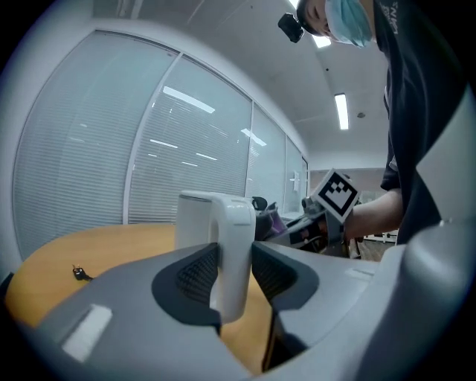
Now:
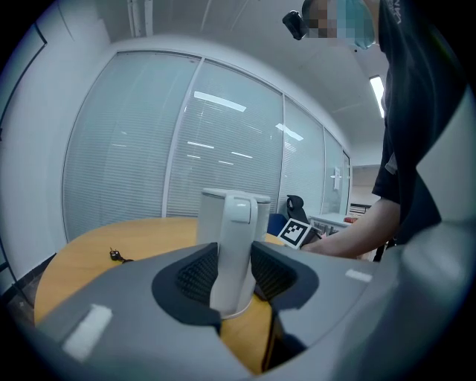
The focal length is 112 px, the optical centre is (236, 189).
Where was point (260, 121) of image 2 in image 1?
[228, 125]
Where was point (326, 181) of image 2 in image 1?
[286, 184]
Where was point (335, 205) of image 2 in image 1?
[294, 204]
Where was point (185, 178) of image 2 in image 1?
[148, 179]
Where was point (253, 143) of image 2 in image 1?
[220, 146]
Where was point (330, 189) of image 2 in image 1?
[290, 191]
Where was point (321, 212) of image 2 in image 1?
[283, 211]
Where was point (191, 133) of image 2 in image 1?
[157, 131]
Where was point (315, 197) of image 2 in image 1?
[277, 198]
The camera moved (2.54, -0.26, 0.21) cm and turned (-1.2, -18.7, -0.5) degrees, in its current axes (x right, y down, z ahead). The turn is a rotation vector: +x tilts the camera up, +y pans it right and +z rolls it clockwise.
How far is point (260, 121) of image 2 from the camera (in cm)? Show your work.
In image 1: (228, 125)
Lens distortion: too large to triangulate
Estimated depth ≈ 106.2 cm
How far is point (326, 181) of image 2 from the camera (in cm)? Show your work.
In image 1: (286, 184)
Lens distortion: too large to triangulate
Estimated depth ≈ 169.1 cm
